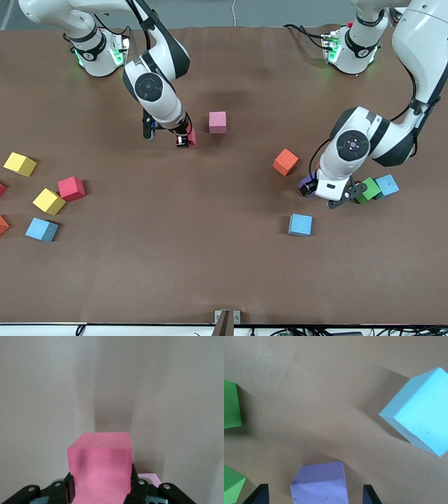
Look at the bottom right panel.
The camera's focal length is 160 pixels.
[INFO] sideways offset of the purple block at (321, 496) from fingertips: Right by 0.6cm.
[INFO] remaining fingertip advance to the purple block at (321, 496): 0.7cm.
